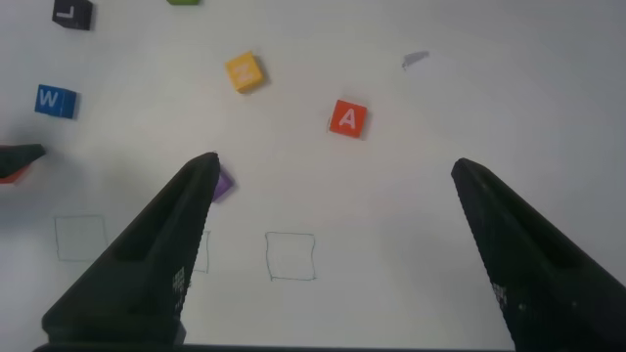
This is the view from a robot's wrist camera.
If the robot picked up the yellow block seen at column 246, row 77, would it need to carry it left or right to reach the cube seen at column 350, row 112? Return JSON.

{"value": "right"}

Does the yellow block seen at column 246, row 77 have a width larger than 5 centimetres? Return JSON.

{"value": false}

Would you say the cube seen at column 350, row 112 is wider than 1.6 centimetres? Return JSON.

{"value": true}

